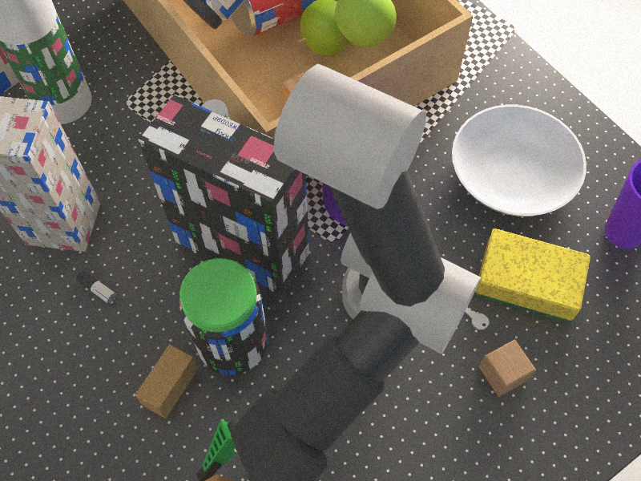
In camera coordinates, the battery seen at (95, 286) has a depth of 0.866 metres.
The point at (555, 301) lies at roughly 0.830 metres from the camera.
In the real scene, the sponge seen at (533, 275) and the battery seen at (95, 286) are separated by 0.497 metres, point to point.
